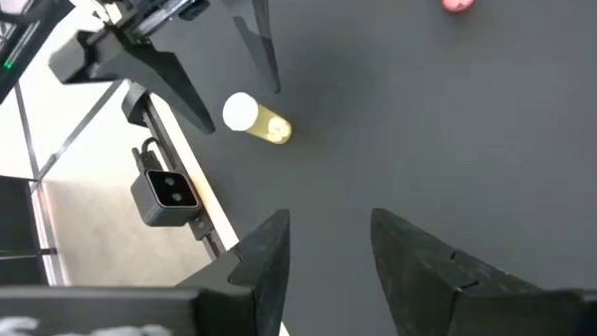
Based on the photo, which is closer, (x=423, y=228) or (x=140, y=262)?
(x=423, y=228)

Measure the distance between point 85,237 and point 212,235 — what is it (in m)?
1.92

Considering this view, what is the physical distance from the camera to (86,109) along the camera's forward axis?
202.7cm

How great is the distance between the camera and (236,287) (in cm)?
5.7

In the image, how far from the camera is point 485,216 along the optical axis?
20.0cm

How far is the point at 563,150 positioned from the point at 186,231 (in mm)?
298

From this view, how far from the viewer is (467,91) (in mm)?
216

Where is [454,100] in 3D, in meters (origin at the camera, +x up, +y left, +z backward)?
(0.046, -0.107, -0.219)

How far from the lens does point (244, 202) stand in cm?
28.7

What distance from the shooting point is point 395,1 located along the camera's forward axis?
0.25 meters

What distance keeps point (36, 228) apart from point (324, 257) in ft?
7.64

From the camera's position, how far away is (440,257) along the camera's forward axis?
0.07 metres

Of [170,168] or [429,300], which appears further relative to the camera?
[170,168]

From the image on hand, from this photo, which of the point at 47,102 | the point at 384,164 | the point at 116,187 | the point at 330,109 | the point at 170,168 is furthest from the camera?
the point at 47,102

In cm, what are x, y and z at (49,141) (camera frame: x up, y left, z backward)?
(18.1, 171.4, -218.3)

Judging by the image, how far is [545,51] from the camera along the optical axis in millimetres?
199

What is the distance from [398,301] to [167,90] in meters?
0.19

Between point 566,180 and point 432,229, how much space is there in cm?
8.0

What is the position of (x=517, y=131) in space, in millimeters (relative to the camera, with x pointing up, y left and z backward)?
(23, -137, -199)

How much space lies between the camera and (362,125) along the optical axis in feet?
0.81

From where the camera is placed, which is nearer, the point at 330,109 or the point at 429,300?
the point at 429,300

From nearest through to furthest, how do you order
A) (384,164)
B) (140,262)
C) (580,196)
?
(580,196), (384,164), (140,262)

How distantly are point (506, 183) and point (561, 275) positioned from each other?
0.188 feet
